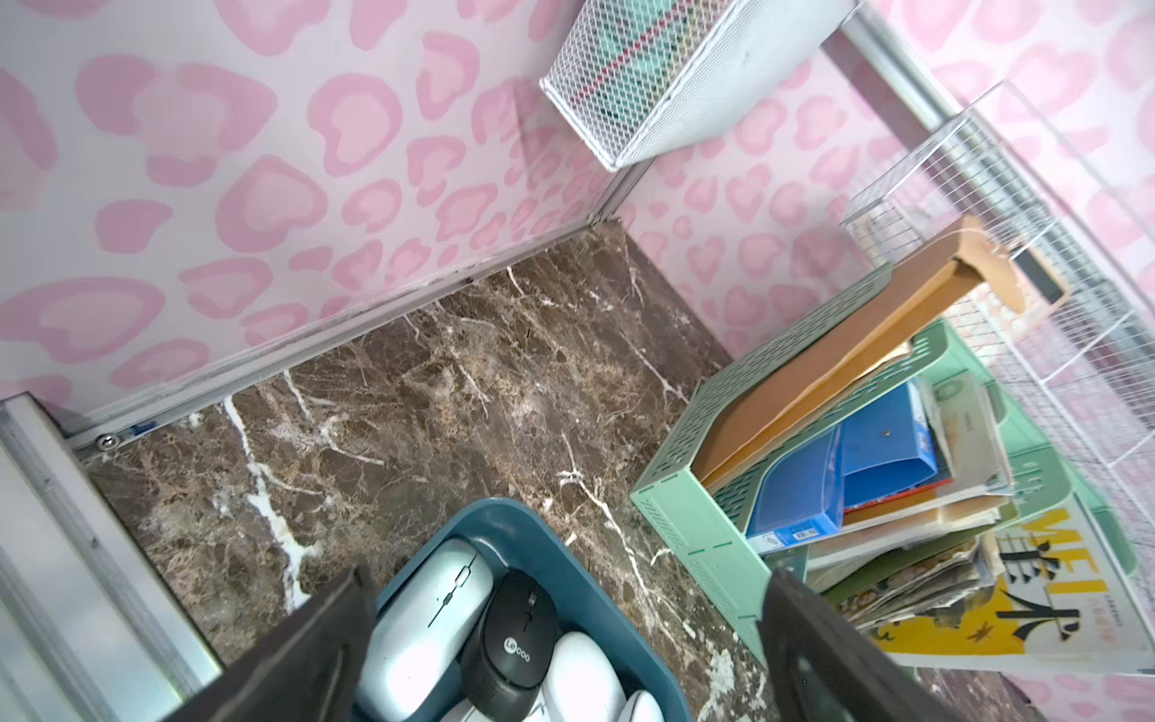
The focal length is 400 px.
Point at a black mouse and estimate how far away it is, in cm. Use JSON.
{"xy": [507, 653], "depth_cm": 27.9}
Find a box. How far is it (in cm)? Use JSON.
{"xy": [960, 259], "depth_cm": 23.2}
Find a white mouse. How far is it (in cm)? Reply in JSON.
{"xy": [431, 615], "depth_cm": 28.1}
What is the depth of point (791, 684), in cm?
8.6
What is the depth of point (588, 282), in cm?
61.3
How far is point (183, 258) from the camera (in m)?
0.264
